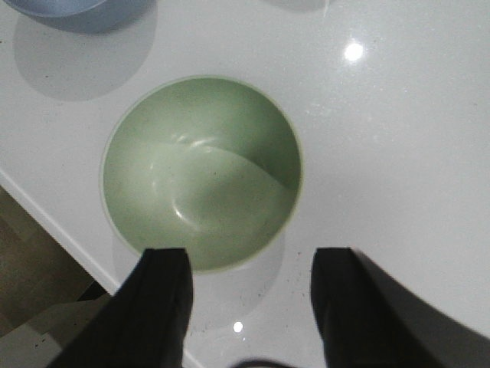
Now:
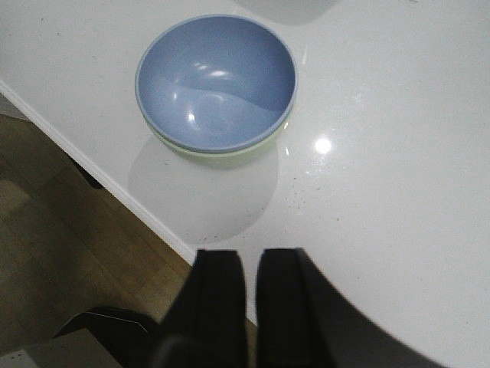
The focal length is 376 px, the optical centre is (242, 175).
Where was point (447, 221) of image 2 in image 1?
[488, 318]
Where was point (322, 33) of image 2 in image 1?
[341, 30]
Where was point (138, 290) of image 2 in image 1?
hidden
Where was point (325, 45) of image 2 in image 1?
[343, 50]
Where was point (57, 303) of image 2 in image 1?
hidden
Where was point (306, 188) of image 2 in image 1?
hidden
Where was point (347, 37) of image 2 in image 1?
[375, 36]
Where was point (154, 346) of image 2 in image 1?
on the gripper
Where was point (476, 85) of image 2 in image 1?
out of view
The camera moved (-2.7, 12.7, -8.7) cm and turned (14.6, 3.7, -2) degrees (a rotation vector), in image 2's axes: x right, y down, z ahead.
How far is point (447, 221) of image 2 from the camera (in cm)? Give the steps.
Match in image 1: (488, 318)
Lens distortion: small
With the camera's turn undone = (488, 318) rotated by (-14.6, -3.7, 2) degrees = (480, 443)
Shift in y = 443 - 221 = 222 px
Pixels from centre = 443 - 175 = 268 px
Depth = (focal length · move down - pixels from centre · move ahead) / shift = (376 · 12.7 - 268 · (-8.7)) / 222 = (4775.2 - (-2331.6)) / 222 = 7106.8 / 222 = 32.0 cm
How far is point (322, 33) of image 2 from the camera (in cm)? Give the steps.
Match in image 1: (341, 30)
Lens distortion: small
With the camera's turn undone = (341, 30) rotated by (-14.6, -3.7, 2) degrees = (313, 136)
Shift in y = 136 - 33 = 103 px
Pixels from centre = 136 - 175 = -39 px
Depth = (focal length · move down - pixels from centre · move ahead) / shift = (376 · 12.7 - (-39) · (-8.7)) / 103 = (4775.2 - 339.3) / 103 = 4435.9 / 103 = 43.1 cm
